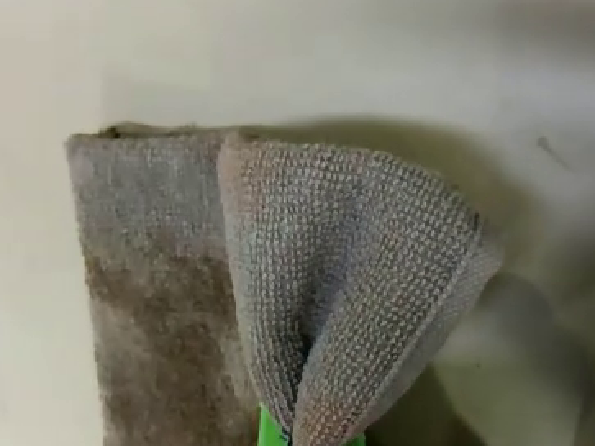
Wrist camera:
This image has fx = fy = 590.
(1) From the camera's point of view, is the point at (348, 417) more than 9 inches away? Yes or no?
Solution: No.
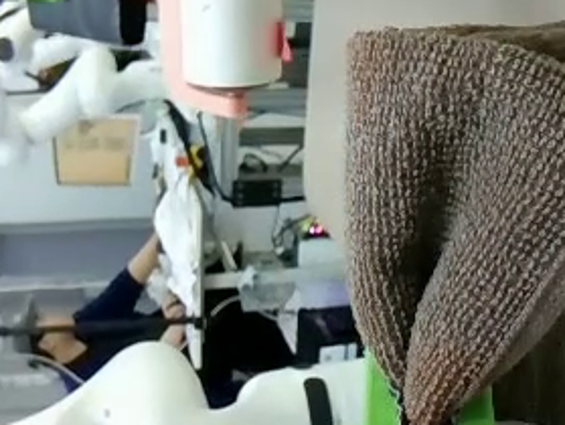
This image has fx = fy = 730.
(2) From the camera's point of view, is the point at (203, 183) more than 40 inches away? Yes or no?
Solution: Yes.
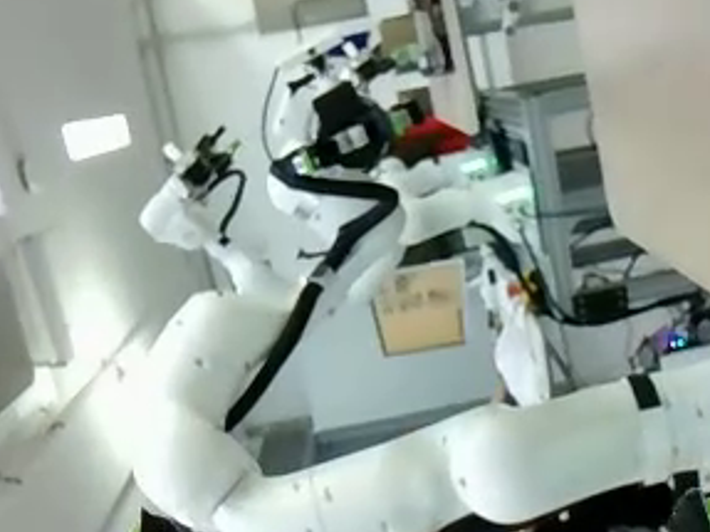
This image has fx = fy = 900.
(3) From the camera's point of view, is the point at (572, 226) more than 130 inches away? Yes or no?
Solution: No.
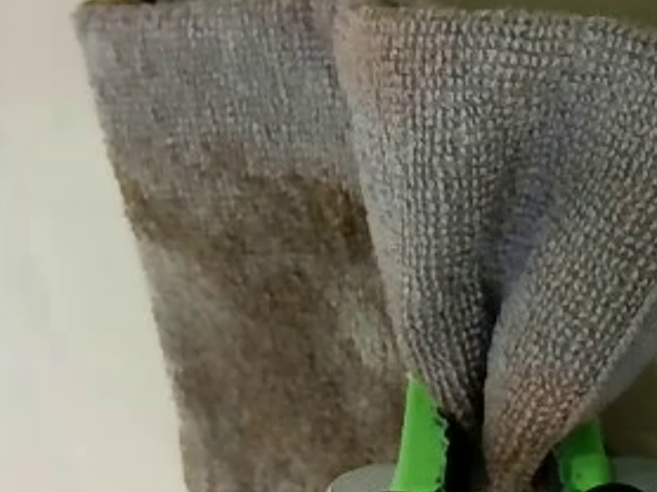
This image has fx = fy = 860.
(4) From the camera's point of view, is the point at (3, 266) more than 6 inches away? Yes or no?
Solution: Yes.
